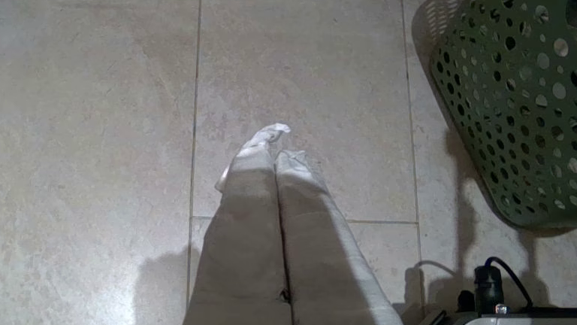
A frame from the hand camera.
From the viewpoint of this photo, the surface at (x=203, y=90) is 0.740 m away.
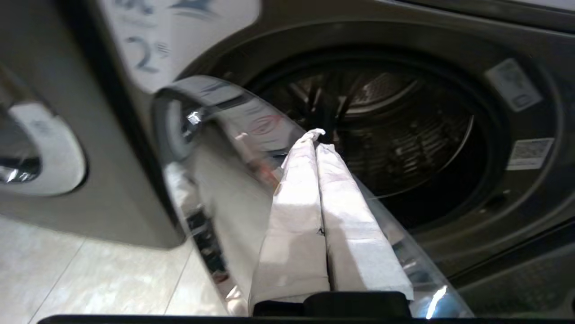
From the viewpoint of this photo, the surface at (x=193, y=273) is 0.871 m away.
